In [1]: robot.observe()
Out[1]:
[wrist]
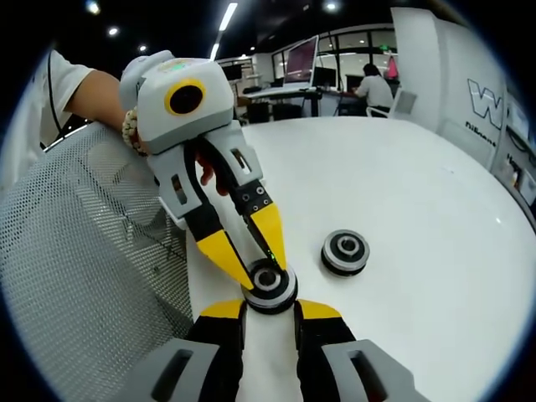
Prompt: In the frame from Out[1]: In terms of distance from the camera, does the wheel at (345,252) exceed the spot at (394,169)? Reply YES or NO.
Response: NO

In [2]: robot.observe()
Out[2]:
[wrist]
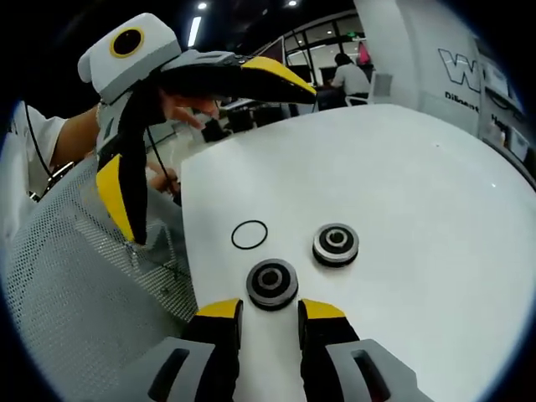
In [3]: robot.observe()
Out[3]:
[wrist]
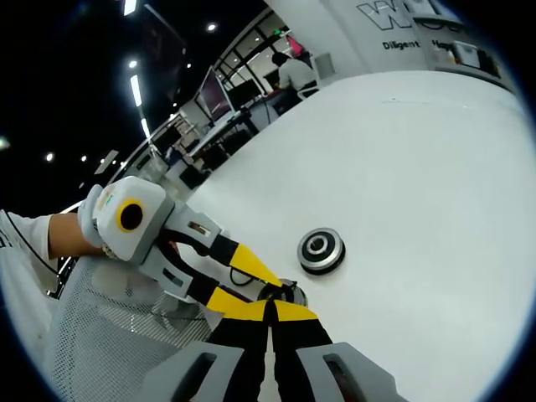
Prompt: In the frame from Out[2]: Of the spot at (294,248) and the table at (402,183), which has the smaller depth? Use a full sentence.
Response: Depth-wise, of the spot at (294,248) and the table at (402,183), the nearer is the spot at (294,248).

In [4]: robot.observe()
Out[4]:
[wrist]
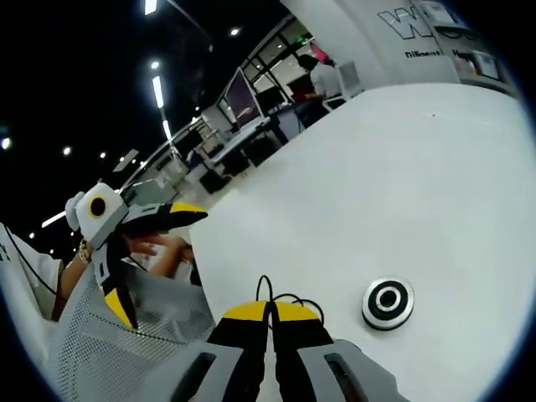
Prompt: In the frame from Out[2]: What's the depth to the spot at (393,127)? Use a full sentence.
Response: Judging by eye, the spot at (393,127) is 40.0cm from the camera.

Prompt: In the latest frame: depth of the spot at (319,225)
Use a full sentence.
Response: The spot at (319,225) is at a depth of 22.4cm.

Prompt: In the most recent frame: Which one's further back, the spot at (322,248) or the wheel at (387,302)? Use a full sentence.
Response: Between the spot at (322,248) and the wheel at (387,302), the one lying at greater depth is the spot at (322,248).

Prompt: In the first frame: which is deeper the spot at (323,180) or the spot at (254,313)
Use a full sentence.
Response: Between the spot at (323,180) and the spot at (254,313), the more distant from the lens is the spot at (323,180).

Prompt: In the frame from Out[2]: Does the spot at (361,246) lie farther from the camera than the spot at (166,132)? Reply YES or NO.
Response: NO

